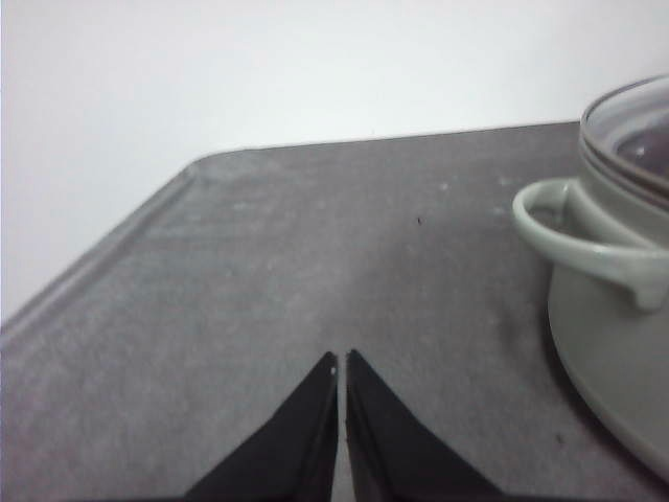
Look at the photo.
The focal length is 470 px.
Prompt: The spot at (572, 428) — depth?
Response: about 0.255 meters

Prompt: Ranking the spot at (65, 217) and the spot at (425, 411) by distance from the camera, which comes out farther?
Response: the spot at (65, 217)

Prompt: which one is more distant the spot at (521, 212) or the spot at (366, 417)
Response: the spot at (521, 212)

Prompt: What's the camera depth reading for the spot at (164, 179)?
Response: about 0.807 meters

Prompt: How far back from the lens is the spot at (417, 297)?
Response: about 0.372 meters

